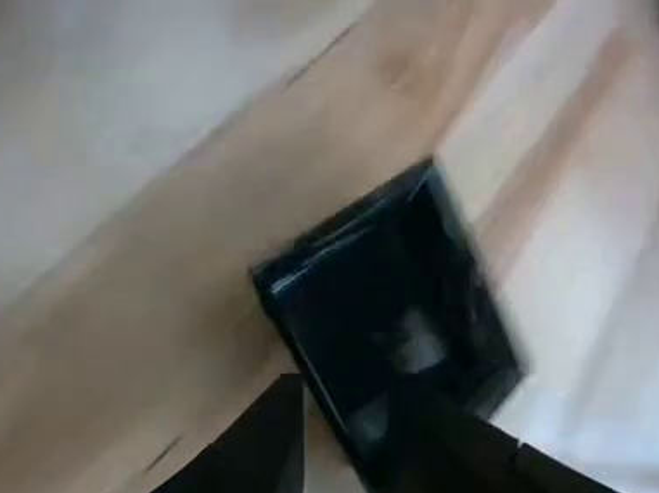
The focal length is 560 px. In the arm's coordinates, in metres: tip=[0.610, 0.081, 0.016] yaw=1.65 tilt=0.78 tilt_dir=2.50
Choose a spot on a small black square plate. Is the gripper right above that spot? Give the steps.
Small black square plate: pixel (403, 320)
Where the gripper would land: (337, 408)
Error right in the picture ≈ 0.018 m
Error up in the picture ≈ 0.020 m
Picture right, in the arm's axes = (cos(yaw), sin(yaw)) = (cos(1.65), sin(1.65)) = (-0.079, 0.997)
Picture up, in the arm's axes = (-sin(yaw), cos(yaw)) = (-0.997, -0.079)
Move = error right × picture right + error up × picture up = 0.018 × (-0.079, 0.997) + 0.020 × (-0.997, -0.079) = (-0.021, 0.016) m
New position = tip + move = (0.610, 0.081) + (-0.021, 0.016) = (0.589, 0.097) m
Distance to move = √((-0.021)² + 0.016²) = 0.026 m
Lined up (within 0.02 m)? 0.026 ≥ 0.02, so no
